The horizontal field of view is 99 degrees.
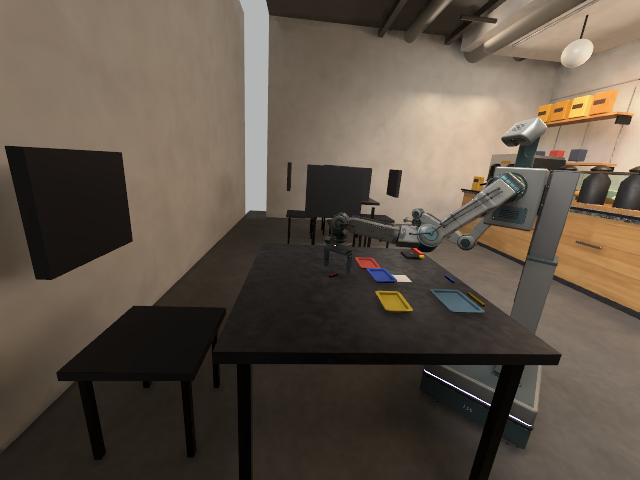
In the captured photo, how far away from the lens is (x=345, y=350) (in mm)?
750

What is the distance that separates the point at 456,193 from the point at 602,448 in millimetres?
5849

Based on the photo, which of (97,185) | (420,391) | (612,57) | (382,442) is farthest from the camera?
(612,57)

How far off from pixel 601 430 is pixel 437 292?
1.33 m

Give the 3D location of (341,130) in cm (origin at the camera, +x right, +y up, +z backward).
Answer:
(46.7, 237.8, -589.5)

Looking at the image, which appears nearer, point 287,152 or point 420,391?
point 420,391

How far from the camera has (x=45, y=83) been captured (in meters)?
1.28

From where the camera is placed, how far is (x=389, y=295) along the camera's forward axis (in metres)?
1.09

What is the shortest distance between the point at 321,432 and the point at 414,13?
6.31 m

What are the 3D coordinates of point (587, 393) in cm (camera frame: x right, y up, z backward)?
(167.7, -96.3, -170.2)

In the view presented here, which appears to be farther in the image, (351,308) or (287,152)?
(287,152)

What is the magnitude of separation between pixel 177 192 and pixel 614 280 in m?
4.71

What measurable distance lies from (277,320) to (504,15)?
5903 mm

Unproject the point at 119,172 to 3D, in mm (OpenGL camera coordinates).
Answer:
(-898, 302, -1215)

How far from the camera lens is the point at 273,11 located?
5084 millimetres

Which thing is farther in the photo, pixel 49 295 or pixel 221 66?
pixel 221 66

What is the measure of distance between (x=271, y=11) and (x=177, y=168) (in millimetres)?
4325

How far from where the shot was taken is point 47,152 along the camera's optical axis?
0.86 metres

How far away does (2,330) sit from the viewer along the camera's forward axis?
1.14 metres

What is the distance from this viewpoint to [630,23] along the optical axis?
4098mm

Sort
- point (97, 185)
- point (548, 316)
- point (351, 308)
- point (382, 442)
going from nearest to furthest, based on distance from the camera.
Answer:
point (351, 308)
point (97, 185)
point (382, 442)
point (548, 316)

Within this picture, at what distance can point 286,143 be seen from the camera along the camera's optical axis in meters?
5.89

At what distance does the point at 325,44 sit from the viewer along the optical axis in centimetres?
542.9
